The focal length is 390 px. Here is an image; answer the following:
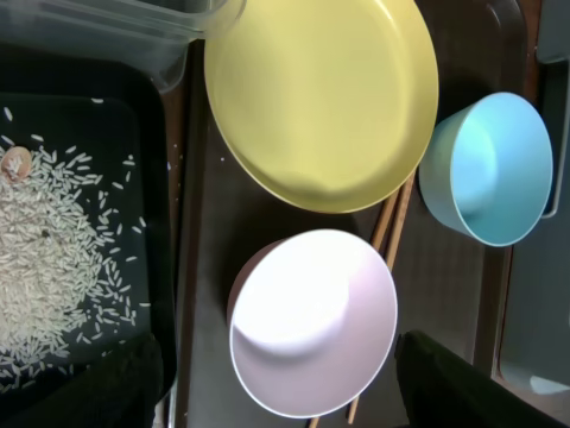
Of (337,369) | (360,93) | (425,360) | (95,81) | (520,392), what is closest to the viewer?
(425,360)

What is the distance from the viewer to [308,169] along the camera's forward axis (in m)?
0.28

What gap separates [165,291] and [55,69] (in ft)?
0.44

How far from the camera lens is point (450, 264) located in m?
0.35

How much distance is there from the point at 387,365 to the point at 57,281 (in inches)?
10.20

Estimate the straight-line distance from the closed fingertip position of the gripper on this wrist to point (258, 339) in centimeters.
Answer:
18.4

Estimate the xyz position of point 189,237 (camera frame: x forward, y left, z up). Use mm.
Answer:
(249, 62, -15)

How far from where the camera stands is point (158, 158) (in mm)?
221

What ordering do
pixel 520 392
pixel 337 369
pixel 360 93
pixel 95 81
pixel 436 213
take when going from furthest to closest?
1. pixel 520 392
2. pixel 436 213
3. pixel 360 93
4. pixel 337 369
5. pixel 95 81

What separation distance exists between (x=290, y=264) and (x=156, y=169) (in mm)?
112

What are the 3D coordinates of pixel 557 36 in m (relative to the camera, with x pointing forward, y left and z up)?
(0.349, -0.245, 0.160)

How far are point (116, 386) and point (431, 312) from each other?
0.32 metres

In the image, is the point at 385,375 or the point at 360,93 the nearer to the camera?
the point at 360,93

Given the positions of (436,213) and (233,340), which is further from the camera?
(436,213)

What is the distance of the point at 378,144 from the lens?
0.30 m

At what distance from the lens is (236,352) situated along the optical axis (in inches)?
9.48

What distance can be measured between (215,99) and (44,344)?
17.5cm

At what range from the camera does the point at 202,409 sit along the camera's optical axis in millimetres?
260

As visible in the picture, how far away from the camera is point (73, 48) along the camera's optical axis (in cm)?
17.6

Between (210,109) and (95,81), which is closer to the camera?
(95,81)

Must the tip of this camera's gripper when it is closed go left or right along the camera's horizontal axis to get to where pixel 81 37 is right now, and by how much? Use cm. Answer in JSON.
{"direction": "left", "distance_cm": 8.7}

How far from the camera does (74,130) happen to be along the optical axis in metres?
0.22

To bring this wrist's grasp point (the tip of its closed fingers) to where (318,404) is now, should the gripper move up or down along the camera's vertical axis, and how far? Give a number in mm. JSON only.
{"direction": "down", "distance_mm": 91}

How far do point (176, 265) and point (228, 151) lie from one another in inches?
3.22

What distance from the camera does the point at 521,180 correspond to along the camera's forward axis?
0.34m

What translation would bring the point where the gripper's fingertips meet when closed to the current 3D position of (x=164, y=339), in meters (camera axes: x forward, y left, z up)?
(0.141, 0.071, -0.043)

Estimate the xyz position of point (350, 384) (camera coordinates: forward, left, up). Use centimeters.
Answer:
(26.1, -4.4, -11.5)
